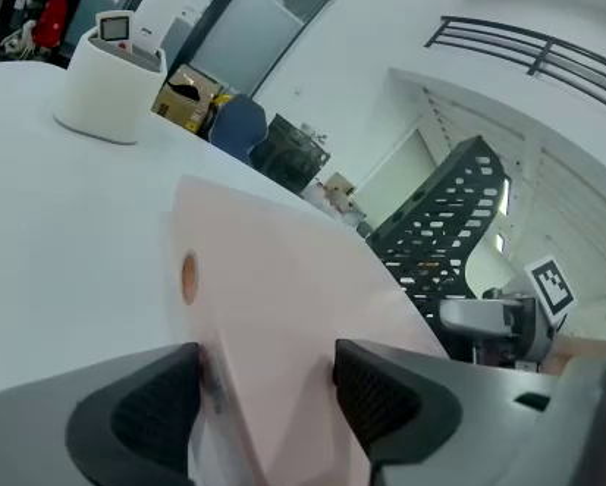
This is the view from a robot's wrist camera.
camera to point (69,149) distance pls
11.7 centimeters
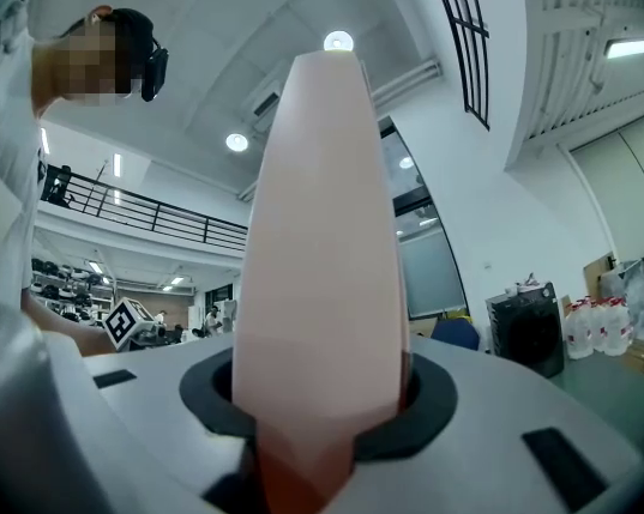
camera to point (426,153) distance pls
252.1 centimeters
